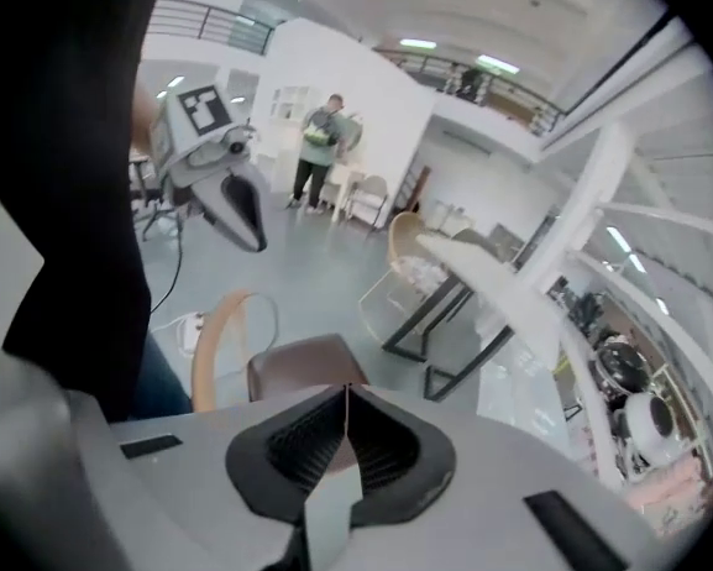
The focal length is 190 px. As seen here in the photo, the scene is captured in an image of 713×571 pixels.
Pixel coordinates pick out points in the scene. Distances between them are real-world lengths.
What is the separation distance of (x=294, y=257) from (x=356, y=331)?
901 millimetres

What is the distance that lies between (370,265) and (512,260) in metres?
4.180

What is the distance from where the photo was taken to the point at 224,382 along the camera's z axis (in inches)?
27.28

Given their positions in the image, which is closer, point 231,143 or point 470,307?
point 231,143

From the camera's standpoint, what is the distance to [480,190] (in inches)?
138.93

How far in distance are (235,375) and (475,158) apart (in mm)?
5141

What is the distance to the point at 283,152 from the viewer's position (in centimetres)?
262.7

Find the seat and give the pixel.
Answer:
[298,363]

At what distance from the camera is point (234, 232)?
171 millimetres

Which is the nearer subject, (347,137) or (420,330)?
(420,330)

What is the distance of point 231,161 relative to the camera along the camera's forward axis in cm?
15.7

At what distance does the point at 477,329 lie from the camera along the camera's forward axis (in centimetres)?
172.5

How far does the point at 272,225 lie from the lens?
196.8 centimetres

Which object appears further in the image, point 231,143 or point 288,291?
point 288,291

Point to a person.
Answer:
(319, 142)

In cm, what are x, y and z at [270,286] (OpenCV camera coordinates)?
(-63.1, 0.2, 127.7)

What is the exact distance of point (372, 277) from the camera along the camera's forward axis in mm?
1822

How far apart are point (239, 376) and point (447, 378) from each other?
1271 mm

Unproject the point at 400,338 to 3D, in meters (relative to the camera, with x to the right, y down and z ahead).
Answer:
(0.267, 0.312, 1.070)
